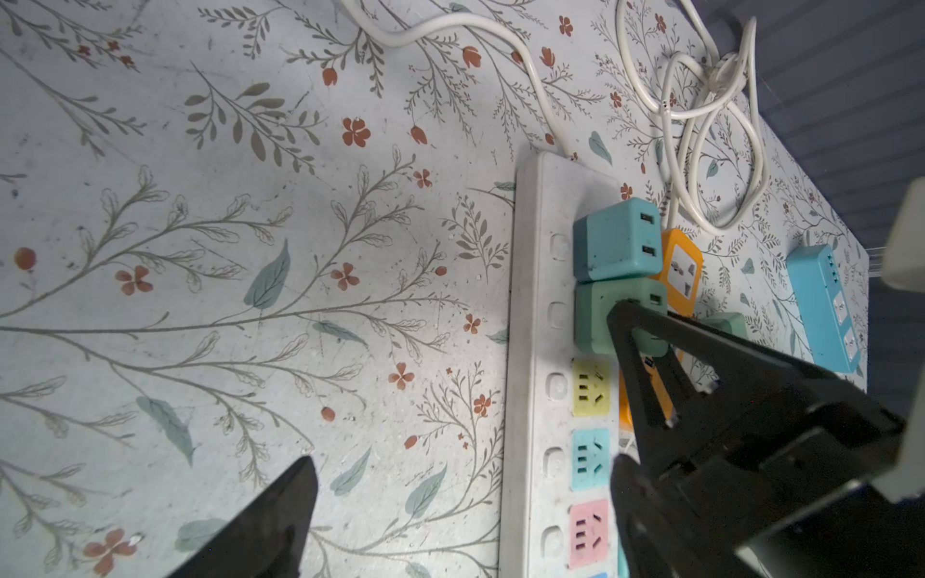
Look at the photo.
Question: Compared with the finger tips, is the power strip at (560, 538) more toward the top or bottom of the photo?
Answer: The power strip at (560, 538) is nearer the bottom of the photo than the finger tips.

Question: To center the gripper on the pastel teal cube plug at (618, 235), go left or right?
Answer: Right, as far as I can tell.

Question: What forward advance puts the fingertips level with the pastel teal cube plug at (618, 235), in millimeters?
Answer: Around 117 mm forward.

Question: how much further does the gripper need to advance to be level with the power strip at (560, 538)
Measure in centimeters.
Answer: Still 4.7 cm.

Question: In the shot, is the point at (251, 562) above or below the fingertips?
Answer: The point at (251, 562) appears below the fingertips in the shot.

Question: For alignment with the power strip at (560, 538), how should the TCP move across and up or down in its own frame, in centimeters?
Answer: The sideways and vertical offset from the gripper's axis to the power strip at (560, 538) is 5.9 cm right and 12.5 cm down.

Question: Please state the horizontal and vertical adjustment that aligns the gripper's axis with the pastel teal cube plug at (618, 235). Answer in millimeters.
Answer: Move the gripper 90 mm right and 29 mm up.

